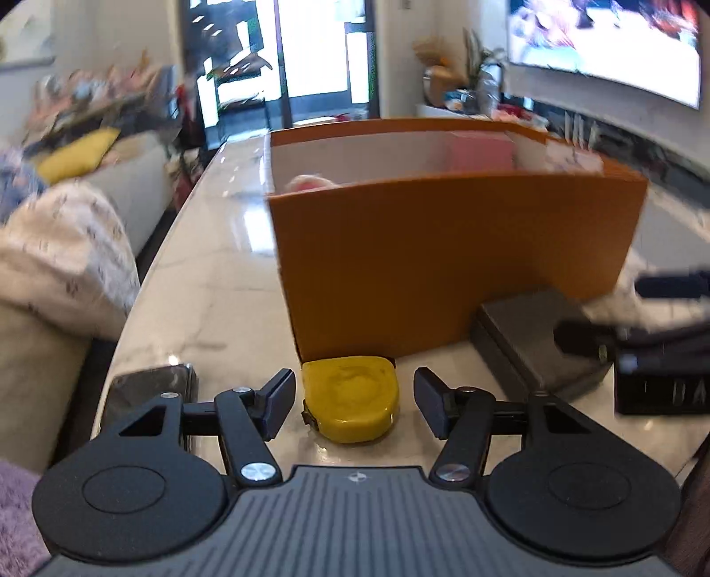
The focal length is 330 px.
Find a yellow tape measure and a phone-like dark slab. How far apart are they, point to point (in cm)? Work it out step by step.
Yellow tape measure: pixel (351, 402), depth ≈ 16.8 cm
Phone-like dark slab: pixel (151, 386), depth ≈ 18.8 cm
Gap in the image plane ≈ 13.8 cm
Depth gap = 18.8 - 16.8 = 2.0 cm
Straight-line distance = sqrt(gap in the image plane^2 + depth gap^2) = sqrt(13.8^2 + 2.0^2) = 13.9 cm
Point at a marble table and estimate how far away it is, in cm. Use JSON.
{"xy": [209, 284], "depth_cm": 29.7}
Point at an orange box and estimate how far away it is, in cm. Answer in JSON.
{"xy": [448, 262], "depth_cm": 17.8}
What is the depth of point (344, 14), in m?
2.11
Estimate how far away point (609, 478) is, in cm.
4.3
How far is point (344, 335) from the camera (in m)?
0.19
